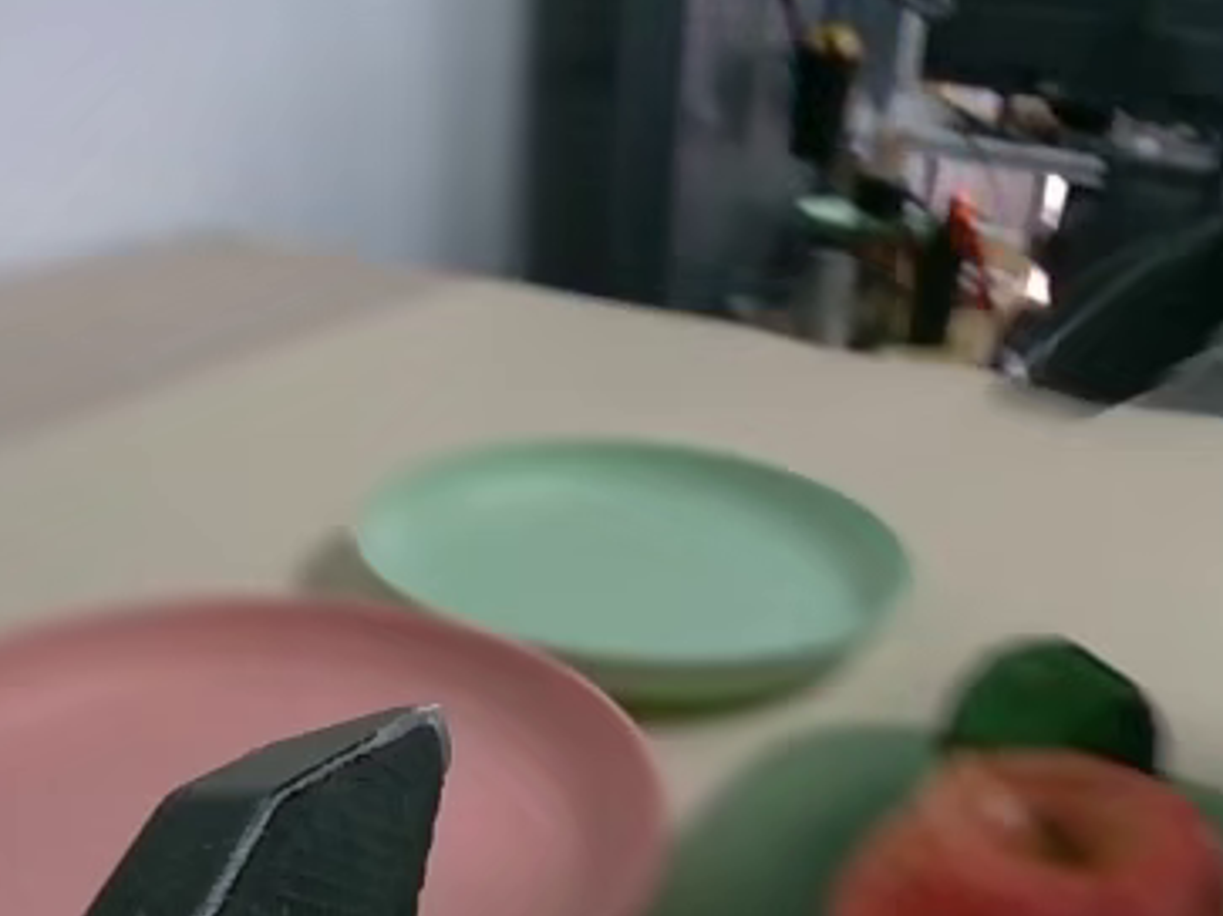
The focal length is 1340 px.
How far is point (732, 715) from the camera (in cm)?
40.1
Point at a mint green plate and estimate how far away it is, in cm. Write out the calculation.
Pixel: (702, 580)
Edge pixels: (360, 537), (892, 604)
Size in pixels = sqrt((892 - 360)^2 + (604 - 537)^2) = 536 px
Actual size ≈ 17.9 cm
Depth = focal length * actual size / size in pixels = 1340 * 17.9 / 536 = 44.7 cm
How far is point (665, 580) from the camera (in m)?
0.47
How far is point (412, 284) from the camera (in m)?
0.84
